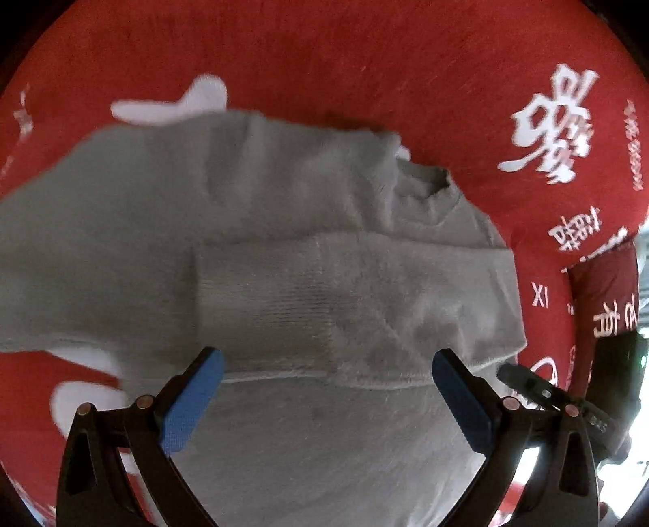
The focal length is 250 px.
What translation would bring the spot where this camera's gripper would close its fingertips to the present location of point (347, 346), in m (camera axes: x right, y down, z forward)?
(0.014, 0.011, 0.026)

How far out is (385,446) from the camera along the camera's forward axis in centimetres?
15.3

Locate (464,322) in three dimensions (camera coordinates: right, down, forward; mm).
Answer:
(136, 45, 216)

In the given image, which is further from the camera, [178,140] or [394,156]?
[394,156]

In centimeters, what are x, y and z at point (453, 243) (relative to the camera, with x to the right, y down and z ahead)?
(13.5, -3.5, 23.9)

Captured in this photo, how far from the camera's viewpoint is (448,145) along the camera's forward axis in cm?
20.4

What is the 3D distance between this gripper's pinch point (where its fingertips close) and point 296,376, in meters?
0.030

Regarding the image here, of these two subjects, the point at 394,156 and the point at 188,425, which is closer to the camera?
the point at 188,425

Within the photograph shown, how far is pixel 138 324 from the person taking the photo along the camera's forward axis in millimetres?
104

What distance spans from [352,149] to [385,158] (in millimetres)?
31

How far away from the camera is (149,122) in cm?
13.8

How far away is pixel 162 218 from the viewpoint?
0.391 feet

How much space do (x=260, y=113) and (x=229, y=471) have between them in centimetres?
26.6

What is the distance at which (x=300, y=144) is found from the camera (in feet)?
0.560

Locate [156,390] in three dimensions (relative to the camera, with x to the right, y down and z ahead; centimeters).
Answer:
(-9.0, 6.1, 10.1)

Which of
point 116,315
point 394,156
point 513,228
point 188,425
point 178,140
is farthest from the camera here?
point 513,228

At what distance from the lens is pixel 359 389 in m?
0.154

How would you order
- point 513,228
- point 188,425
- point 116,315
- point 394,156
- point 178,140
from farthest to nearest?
point 513,228, point 394,156, point 178,140, point 116,315, point 188,425

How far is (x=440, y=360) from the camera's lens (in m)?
0.098

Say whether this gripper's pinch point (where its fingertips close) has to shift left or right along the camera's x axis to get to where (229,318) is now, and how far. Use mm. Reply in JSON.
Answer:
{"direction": "left", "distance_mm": 52}

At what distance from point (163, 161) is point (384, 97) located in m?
0.170

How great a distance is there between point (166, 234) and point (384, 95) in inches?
7.33

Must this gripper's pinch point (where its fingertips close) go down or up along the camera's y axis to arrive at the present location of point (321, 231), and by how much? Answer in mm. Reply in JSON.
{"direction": "up", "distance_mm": 64}

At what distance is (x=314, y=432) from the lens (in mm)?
135

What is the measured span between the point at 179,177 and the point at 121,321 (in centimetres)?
9.1

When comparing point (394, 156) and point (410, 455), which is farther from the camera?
point (394, 156)

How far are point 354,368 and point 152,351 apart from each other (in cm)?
12.3
